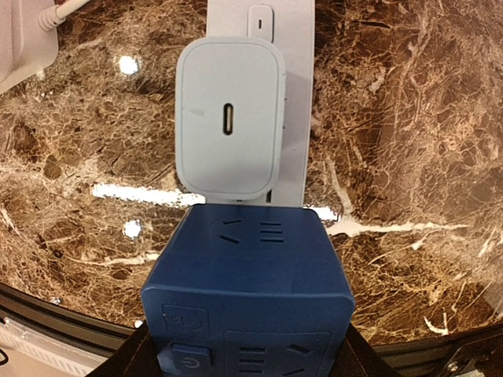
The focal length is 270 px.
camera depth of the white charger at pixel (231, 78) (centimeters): 6.2
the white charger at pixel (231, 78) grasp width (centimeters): 2.7
